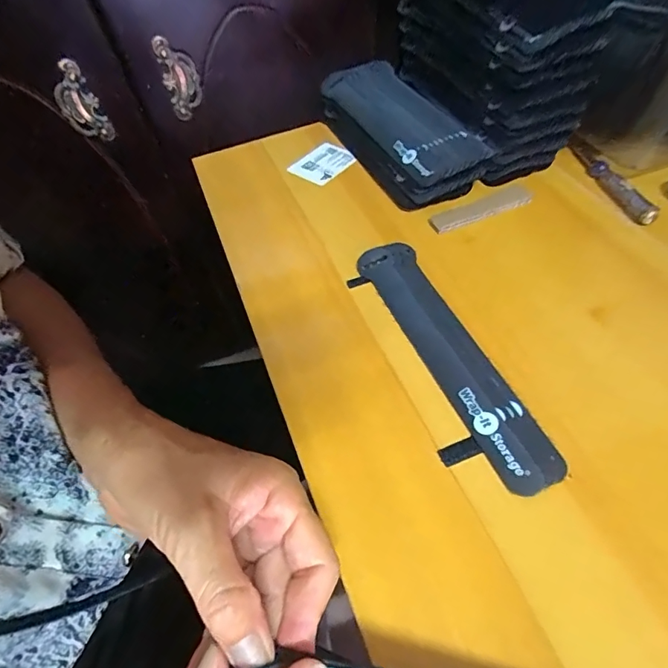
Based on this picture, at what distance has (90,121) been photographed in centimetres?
53.0

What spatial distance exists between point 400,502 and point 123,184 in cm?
52.4

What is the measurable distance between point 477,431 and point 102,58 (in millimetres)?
546

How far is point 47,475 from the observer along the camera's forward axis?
23.6 cm

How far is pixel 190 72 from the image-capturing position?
53.3cm

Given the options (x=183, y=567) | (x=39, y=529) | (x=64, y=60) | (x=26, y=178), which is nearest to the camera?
(x=183, y=567)

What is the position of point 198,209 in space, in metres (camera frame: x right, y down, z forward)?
(-0.178, -0.163, 0.597)

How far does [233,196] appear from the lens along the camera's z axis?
1.403 feet

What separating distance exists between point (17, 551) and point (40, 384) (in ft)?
0.281

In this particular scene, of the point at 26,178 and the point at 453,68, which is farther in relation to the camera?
the point at 26,178

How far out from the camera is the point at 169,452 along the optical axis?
19.9cm

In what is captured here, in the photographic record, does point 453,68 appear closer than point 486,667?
No

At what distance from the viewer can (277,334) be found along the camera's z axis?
32.0 centimetres

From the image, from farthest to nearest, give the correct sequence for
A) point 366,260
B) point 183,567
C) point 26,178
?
point 26,178, point 366,260, point 183,567

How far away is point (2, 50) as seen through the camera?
470mm

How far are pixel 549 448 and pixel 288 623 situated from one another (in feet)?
0.525

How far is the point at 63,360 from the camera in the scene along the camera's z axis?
0.839 ft

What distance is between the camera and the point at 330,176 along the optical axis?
1.448ft

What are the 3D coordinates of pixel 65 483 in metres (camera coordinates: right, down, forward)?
(-0.140, 0.078, 0.238)

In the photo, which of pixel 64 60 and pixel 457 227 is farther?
pixel 64 60

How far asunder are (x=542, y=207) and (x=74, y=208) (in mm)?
533

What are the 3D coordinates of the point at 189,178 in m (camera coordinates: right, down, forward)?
(-0.187, -0.201, 0.587)

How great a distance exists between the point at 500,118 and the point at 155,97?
0.396m
